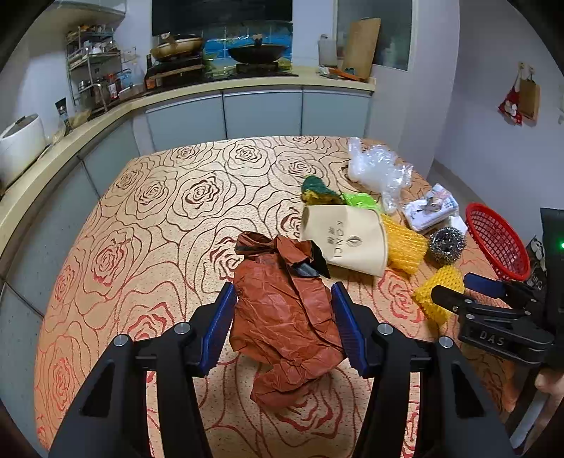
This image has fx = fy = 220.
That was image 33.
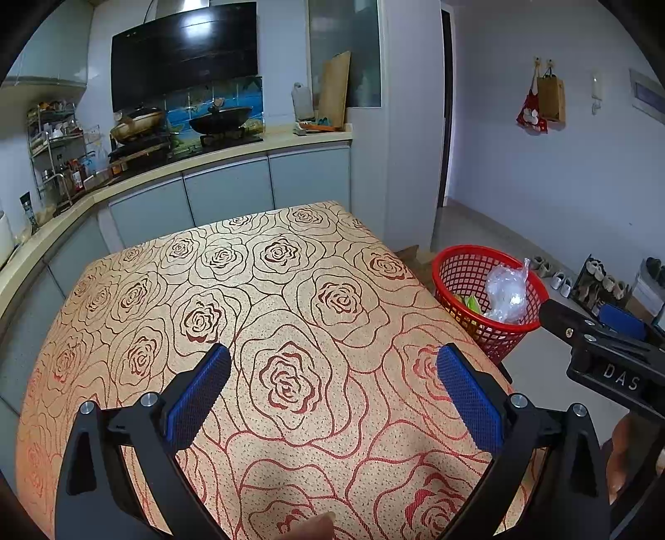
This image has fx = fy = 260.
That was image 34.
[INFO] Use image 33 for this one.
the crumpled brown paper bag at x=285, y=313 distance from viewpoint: 0.099m
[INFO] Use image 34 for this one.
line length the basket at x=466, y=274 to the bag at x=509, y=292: 0.117m
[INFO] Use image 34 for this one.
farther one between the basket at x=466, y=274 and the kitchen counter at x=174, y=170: the kitchen counter
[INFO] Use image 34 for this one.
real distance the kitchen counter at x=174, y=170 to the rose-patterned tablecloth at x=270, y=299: 0.856m
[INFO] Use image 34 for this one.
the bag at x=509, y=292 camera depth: 0.322m
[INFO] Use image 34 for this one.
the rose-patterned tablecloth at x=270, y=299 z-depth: 0.311m
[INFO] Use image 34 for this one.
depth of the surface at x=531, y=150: 1.287m
